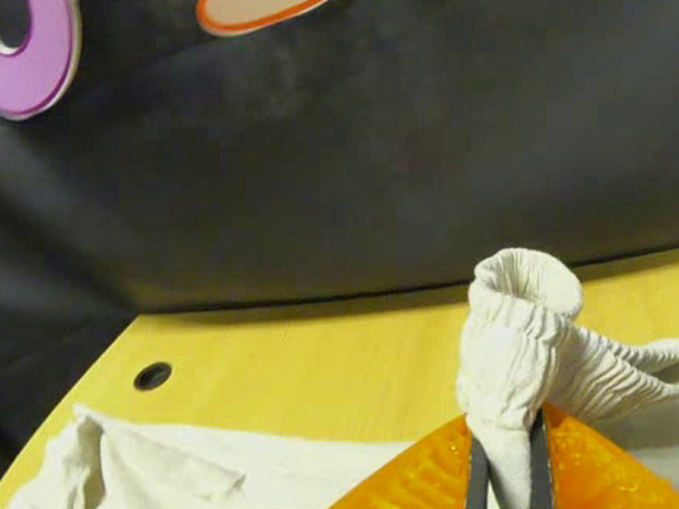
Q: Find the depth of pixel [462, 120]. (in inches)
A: Around 17.9 in
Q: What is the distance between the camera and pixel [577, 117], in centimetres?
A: Around 41.9 cm
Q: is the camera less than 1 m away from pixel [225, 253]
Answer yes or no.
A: Yes
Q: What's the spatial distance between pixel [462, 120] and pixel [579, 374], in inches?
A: Around 14.4 in
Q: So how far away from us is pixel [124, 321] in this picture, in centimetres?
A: Around 74.4 cm
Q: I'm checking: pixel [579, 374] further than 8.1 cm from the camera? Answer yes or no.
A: Yes
